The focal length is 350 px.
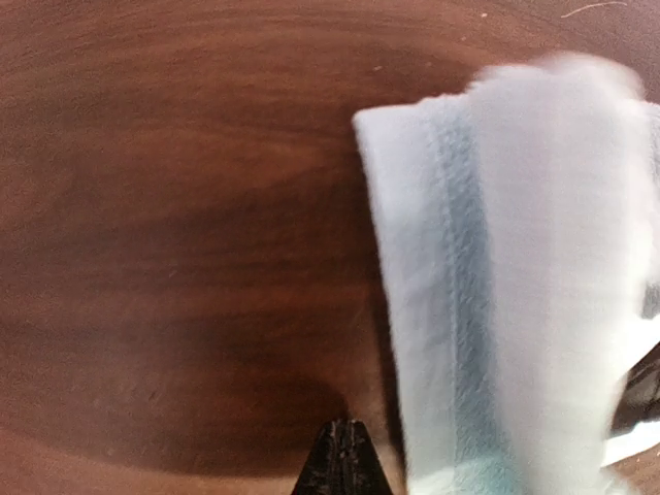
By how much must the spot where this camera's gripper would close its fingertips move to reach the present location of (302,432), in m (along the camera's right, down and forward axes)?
(-0.012, 0.001, 0.004)

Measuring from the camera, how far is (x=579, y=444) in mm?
86

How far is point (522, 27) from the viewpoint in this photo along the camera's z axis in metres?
0.087

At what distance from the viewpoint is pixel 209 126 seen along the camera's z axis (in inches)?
3.24

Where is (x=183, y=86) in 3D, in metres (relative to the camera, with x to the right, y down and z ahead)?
(-0.042, -0.046, 0.080)

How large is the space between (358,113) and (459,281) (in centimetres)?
5.3

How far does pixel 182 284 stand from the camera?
0.087 metres

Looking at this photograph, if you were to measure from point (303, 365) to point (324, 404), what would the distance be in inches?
0.57

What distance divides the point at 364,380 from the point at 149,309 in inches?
2.56

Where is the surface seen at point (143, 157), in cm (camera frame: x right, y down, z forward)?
(-5.3, -2.7, 8.1)

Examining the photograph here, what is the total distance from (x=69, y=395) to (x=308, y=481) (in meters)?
0.088

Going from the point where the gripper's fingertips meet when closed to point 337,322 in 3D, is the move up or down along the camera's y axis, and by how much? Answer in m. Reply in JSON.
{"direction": "up", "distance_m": 0.036}

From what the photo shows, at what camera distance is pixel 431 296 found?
0.303ft

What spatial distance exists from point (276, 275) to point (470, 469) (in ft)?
0.323

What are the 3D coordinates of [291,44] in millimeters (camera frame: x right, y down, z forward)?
(-13, -58, 81)

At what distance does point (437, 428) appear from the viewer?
0.325 feet

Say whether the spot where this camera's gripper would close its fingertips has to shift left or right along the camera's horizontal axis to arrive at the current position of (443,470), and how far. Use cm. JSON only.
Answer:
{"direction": "right", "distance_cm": 3.7}

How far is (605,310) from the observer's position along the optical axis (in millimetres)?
82

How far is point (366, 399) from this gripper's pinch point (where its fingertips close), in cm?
1.4

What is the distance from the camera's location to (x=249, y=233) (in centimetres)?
8.7

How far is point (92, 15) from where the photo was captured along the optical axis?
0.235 ft

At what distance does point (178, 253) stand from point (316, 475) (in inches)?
2.56
